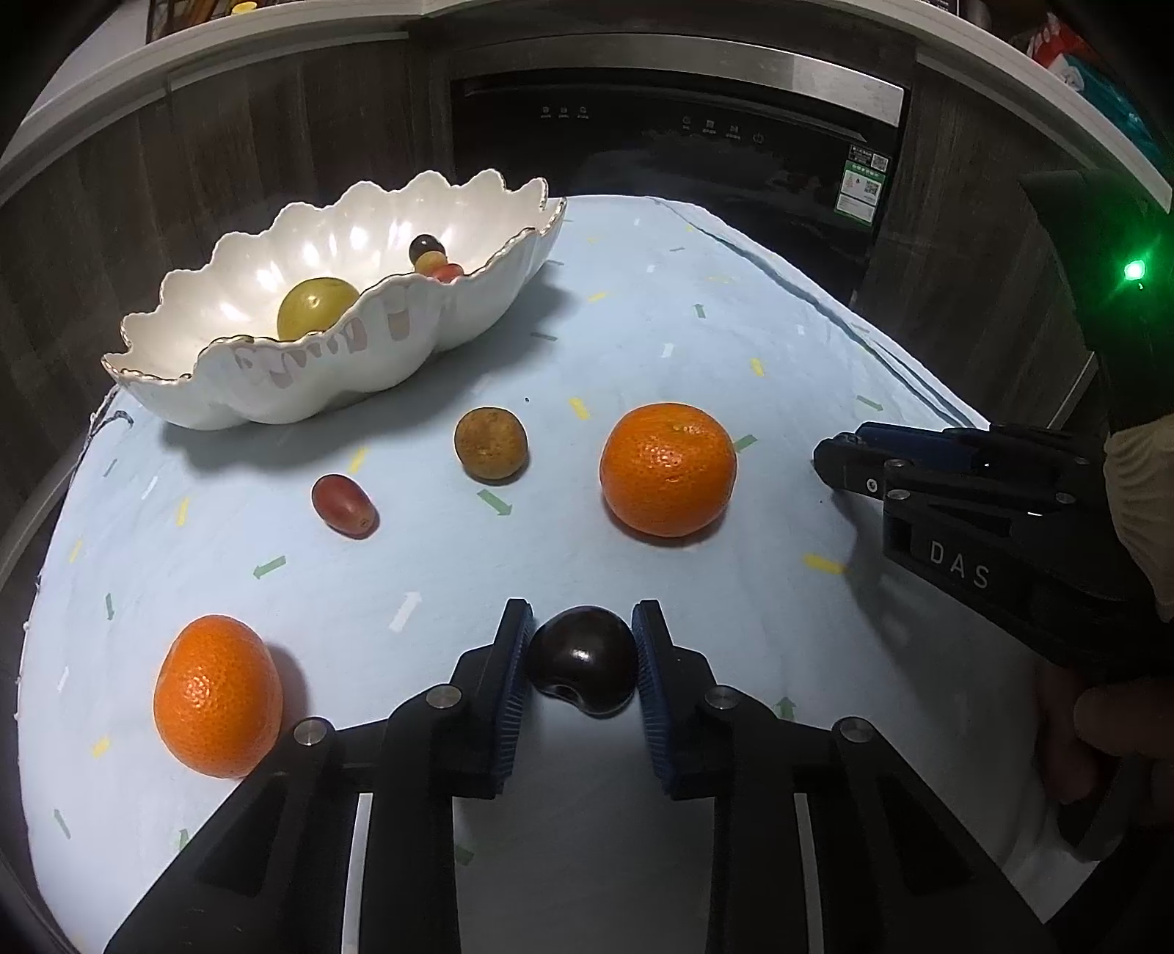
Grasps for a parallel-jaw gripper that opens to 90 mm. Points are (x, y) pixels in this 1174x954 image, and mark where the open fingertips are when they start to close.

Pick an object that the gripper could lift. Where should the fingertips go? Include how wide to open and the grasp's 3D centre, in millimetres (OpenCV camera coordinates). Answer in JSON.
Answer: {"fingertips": [[572, 469], [756, 510]], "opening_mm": 65, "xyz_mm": [29, -3, 150]}

